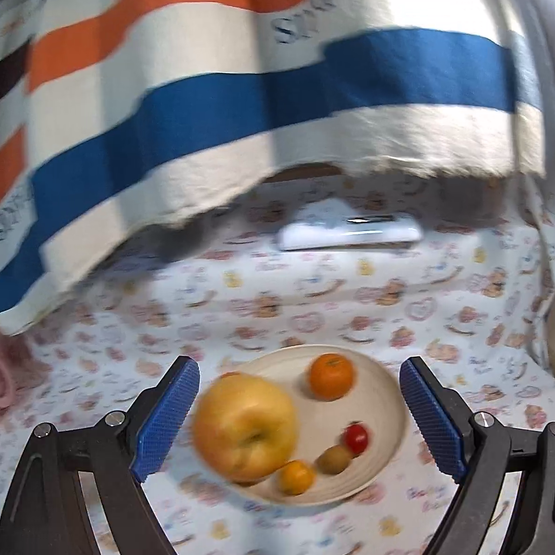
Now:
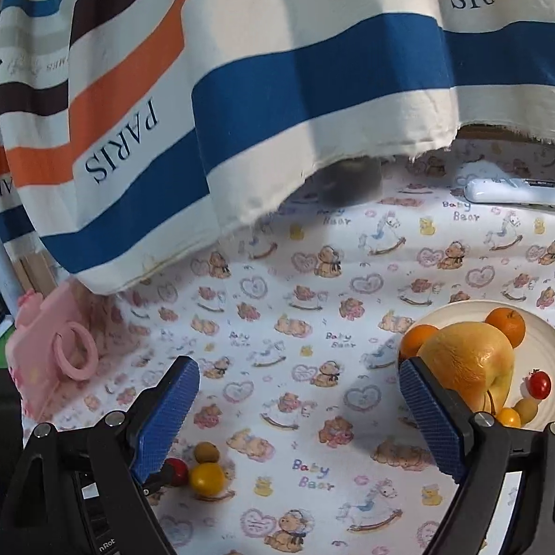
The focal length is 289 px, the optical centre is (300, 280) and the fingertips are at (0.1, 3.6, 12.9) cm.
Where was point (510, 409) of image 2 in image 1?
[301, 463]
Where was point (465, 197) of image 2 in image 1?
[278, 245]
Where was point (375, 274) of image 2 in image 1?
[197, 324]
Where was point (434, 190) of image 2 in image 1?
[260, 238]
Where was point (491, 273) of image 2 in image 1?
[317, 319]
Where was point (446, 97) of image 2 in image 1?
[221, 153]
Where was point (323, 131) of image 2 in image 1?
[130, 201]
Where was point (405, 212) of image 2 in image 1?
[215, 266]
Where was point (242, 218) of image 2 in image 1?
[59, 287]
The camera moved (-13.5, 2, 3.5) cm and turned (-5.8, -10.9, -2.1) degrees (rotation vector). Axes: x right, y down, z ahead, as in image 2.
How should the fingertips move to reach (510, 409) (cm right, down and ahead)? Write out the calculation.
In image 1: (301, 463)
Lens distortion: too large to triangulate
Depth ~ 16.6 cm
Right of the camera ~ 16.7 cm
Down from the camera ~ 10.3 cm
Offset = (right, down, depth) - fingertips = (16.7, 10.3, 16.6) - (0.1, 3.6, 12.9) = (16.6, 6.7, 3.7) cm
Between the fingers? no
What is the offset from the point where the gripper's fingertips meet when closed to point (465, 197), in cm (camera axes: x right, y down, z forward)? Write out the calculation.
In image 1: (278, 245)
Lens distortion: too large to triangulate
Depth ~ 25.4 cm
Right of the camera ~ 17.1 cm
Down from the camera ~ -8.6 cm
Offset = (right, down, depth) - fingertips = (17.1, -8.6, 25.4) - (0.1, 3.6, 12.9) = (17.0, -12.2, 12.5) cm
Between the fingers? no
